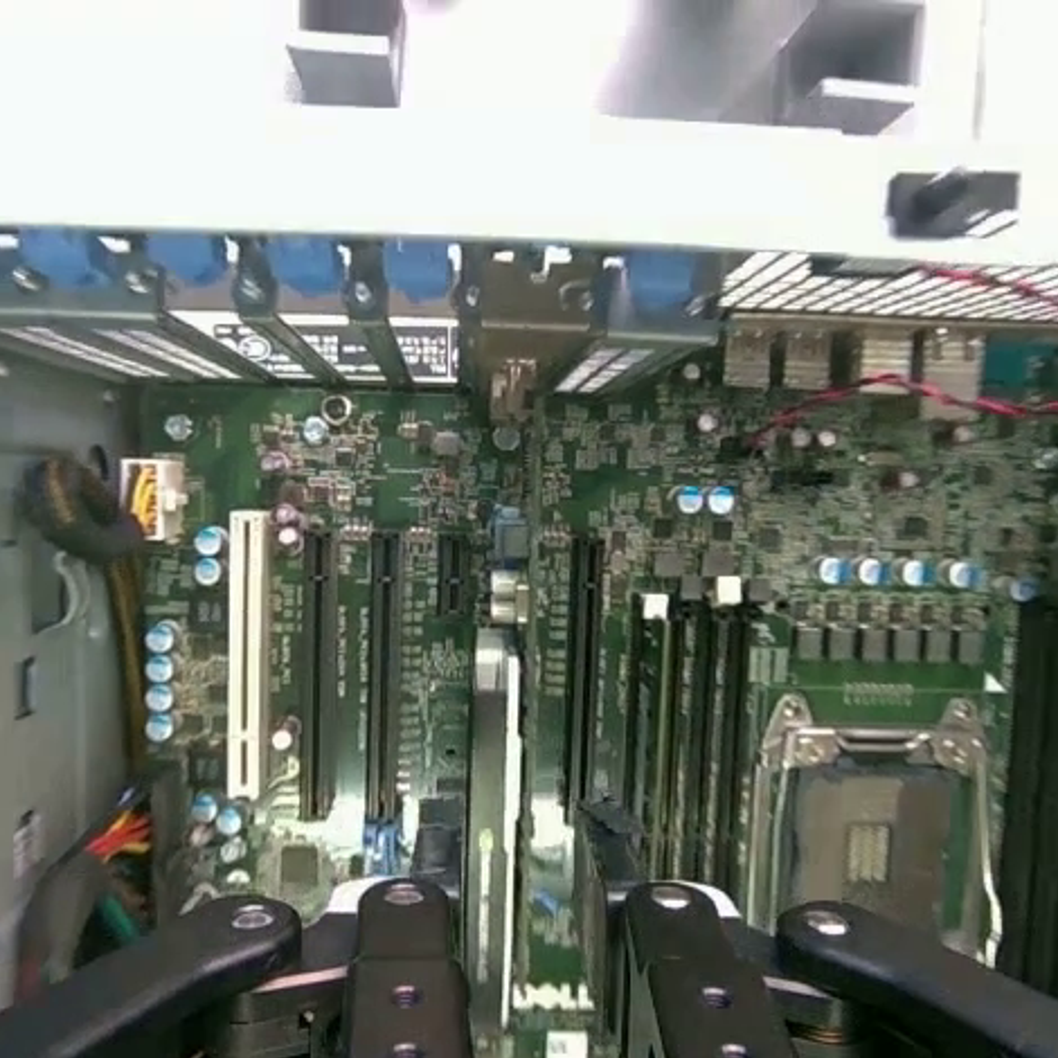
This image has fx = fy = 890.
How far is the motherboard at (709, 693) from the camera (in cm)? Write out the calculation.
True size ≈ 27.6 cm
Opposite edges: (148, 749), (1015, 664)
Size in the image = √((1015 - 148)² + (749 - 664)²) = 871 px
Distance = focal length × true size / size in the image = 890 × 27.6 / 871 = 28.2 cm
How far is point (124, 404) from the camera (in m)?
0.267
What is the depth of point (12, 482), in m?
0.206
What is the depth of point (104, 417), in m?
0.257
